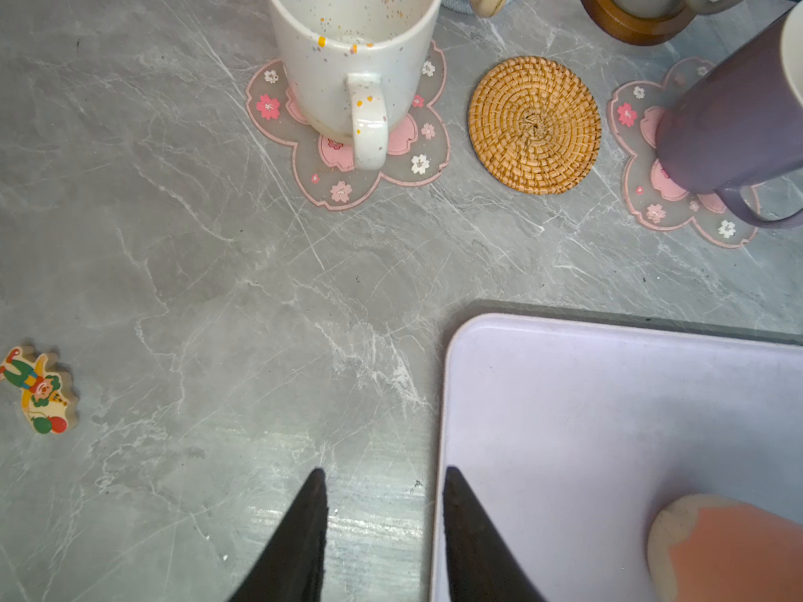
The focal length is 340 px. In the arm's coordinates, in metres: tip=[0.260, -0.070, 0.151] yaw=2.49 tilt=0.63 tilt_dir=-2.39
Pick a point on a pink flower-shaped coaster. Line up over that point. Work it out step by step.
Pink flower-shaped coaster: pixel (335, 184)
Spot straight below the gripper: (363, 406)
Offset right in the picture: about -0.022 m
Offset up in the picture: about 0.147 m
Picture right, in the arm's axes = (cos(yaw), sin(yaw)) = (cos(2.49), sin(2.49)) = (-0.795, 0.606)
Picture up, in the arm's axes = (-sin(yaw), cos(yaw)) = (-0.606, -0.795)
Move = offset right * picture right + offset up * picture up = -0.022 * (-0.795, 0.606) + 0.147 * (-0.606, -0.795) = (-0.072, -0.130) m
Target = tip + move = (0.260, -0.070) + (-0.072, -0.130) = (0.188, -0.200) m
Length of the move = sqrt((-0.072)^2 + (-0.130)^2) = 0.149 m
Already lined up (within 0.02 m)? 0.149 >= 0.02, so no
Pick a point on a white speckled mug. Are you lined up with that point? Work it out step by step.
White speckled mug: pixel (352, 46)
Spot straight below the gripper: (363, 406)
Offset right in the picture: about -0.011 m
Offset up in the picture: about 0.165 m
Picture right, in the arm's axes = (cos(yaw), sin(yaw)) = (cos(2.49), sin(2.49)) = (-0.795, 0.606)
Picture up, in the arm's axes = (-sin(yaw), cos(yaw)) = (-0.606, -0.795)
Move = offset right * picture right + offset up * picture up = -0.011 * (-0.795, 0.606) + 0.165 * (-0.606, -0.795) = (-0.091, -0.138) m
Target = tip + move = (0.260, -0.070) + (-0.091, -0.138) = (0.169, -0.208) m
Length of the move = sqrt((-0.091)^2 + (-0.138)^2) = 0.165 m
Lined up (within 0.02 m)? 0.165 >= 0.02, so no
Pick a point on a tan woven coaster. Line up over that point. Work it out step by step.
Tan woven coaster: pixel (533, 114)
Spot straight below the gripper: (363, 406)
Offset right in the picture: about 0.132 m
Offset up in the picture: about 0.208 m
Picture right, in the arm's axes = (cos(yaw), sin(yaw)) = (cos(2.49), sin(2.49)) = (-0.795, 0.606)
Picture up, in the arm's axes = (-sin(yaw), cos(yaw)) = (-0.606, -0.795)
Move = offset right * picture right + offset up * picture up = 0.132 * (-0.795, 0.606) + 0.208 * (-0.606, -0.795) = (-0.231, -0.085) m
Target = tip + move = (0.260, -0.070) + (-0.231, -0.085) = (0.029, -0.155) m
Length of the move = sqrt((-0.231)^2 + (-0.085)^2) = 0.246 m
Already lined up (within 0.02 m)? 0.246 >= 0.02, so no
